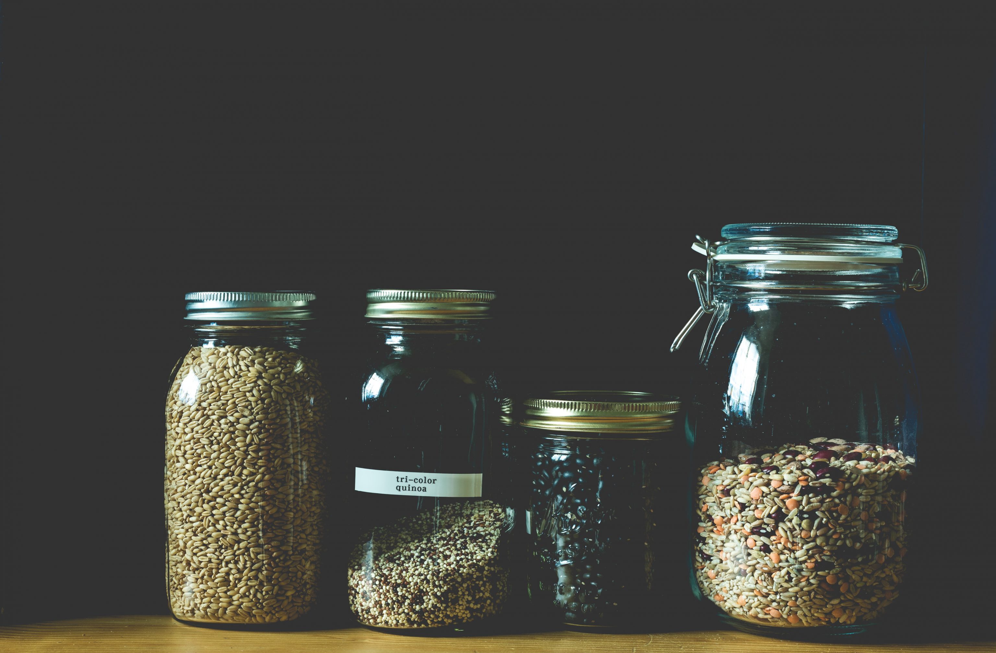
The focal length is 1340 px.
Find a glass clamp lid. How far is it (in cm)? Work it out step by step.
Location: (801, 260)
Edge pixels: (689, 270), (922, 250)
Size in pixels = √((922 − 689)² + (270 − 250)²) = 234 px
Physical size ≈ 12.8 cm
Distance from the camera = focal length × physical size / size in pixels = 1340 × 12.8 / 234 = 73.3 cm
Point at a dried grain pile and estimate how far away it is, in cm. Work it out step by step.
Location: (243, 484)
Edge pixels: (241, 621), (247, 346)
Size in pixels = √((247 − 241)² + (621 − 346)²) = 275 px
Physical size ≈ 14.9 cm
Distance from the camera = focal length × physical size / size in pixels = 1340 × 14.9 / 275 = 72.6 cm
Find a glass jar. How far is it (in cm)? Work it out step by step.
Location: (801, 427)
Edge pixels: (798, 627), (807, 227)
Size in pixels = √((807 − 798)² + (627 − 227)²) = 400 px
Physical size ≈ 21.8 cm
Distance from the camera = focal length × physical size / size in pixels = 1340 × 21.8 / 400 = 73.0 cm
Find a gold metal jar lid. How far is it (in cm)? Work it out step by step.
Location: (600, 412)
Edge pixels: (523, 410), (676, 412)
Size in pixels = √((676 − 523)² + (412 − 410)²) = 153 px
Physical size ≈ 8.3 cm
Distance from the camera = focal length × physical size / size in pixels = 1340 × 8.3 / 153 = 72.7 cm
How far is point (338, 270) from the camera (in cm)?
83.2
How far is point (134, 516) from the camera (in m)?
0.811
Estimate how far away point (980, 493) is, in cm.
78.2
